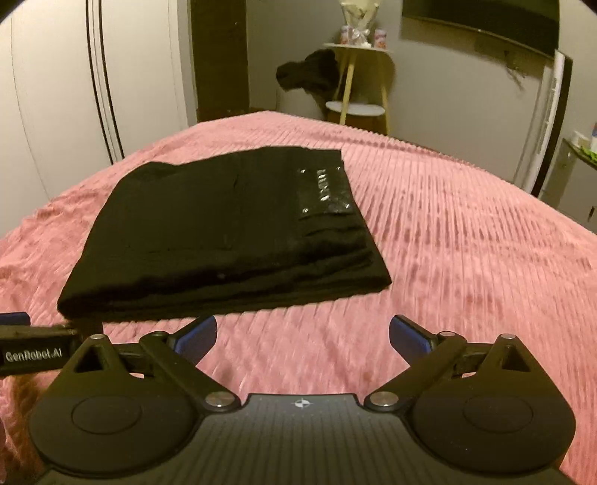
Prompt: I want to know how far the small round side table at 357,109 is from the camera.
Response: Looks like 160.9 centimetres.

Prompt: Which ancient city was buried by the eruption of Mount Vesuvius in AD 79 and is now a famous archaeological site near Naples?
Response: The city was Pompeii.

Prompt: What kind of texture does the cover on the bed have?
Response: The cover on the bed has a ribbed texture with raised lines.

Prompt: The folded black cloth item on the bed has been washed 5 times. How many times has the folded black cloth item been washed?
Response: It has been washed 5 times.

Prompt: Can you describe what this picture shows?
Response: A robot gripper faces a folded black piece of clothing lying on a pink bedspread, with a small side table, a wall-mounted screen and white cupboard doors in the background.

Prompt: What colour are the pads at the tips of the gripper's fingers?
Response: The pads at the tips of the gripper's fingers are blue.

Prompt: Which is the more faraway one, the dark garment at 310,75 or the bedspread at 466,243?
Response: The dark garment sits farther back.

